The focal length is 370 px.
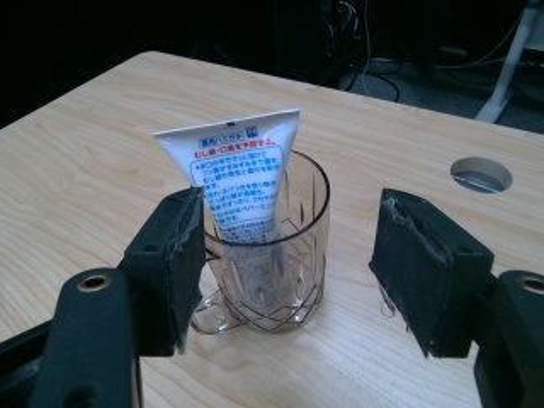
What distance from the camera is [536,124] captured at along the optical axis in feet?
4.622

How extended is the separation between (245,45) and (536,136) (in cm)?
135.6

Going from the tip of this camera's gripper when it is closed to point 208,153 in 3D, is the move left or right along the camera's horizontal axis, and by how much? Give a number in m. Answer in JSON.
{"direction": "left", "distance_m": 0.033}

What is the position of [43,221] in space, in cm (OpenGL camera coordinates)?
(-22.0, -1.7, -34.7)

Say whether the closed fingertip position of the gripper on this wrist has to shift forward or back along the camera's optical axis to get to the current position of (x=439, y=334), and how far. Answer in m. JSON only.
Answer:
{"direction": "back", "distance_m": 0.037}

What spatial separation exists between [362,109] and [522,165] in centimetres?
16.9

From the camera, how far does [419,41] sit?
5.103 ft

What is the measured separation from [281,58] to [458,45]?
3.013 ft

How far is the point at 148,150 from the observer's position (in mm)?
414

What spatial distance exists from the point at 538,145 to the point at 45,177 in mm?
504

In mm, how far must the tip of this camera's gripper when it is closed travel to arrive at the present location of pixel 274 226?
67

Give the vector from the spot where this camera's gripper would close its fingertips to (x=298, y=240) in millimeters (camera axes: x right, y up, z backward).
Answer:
(7, -11, -66)

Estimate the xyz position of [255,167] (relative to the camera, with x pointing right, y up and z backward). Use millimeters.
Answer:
(-7, 16, -164)

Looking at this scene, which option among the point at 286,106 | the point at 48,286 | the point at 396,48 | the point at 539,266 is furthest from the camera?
the point at 396,48

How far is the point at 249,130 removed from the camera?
159 millimetres

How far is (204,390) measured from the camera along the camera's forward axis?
22.5 cm

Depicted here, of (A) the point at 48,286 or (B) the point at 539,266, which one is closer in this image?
(B) the point at 539,266

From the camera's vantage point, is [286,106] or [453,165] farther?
[286,106]

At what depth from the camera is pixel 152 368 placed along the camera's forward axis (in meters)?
0.237

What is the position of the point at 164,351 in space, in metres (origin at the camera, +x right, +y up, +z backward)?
(-0.022, -0.030, -0.075)

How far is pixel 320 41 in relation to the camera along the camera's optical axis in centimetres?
161.8

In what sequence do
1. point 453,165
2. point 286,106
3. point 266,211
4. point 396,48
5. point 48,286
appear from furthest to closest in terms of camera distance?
1. point 396,48
2. point 286,106
3. point 453,165
4. point 48,286
5. point 266,211

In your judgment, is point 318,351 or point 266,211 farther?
point 318,351

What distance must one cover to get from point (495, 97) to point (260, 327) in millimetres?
1563

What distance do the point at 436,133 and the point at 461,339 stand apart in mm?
347

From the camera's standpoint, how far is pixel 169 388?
22.8cm

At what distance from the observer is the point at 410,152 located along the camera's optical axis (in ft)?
1.198
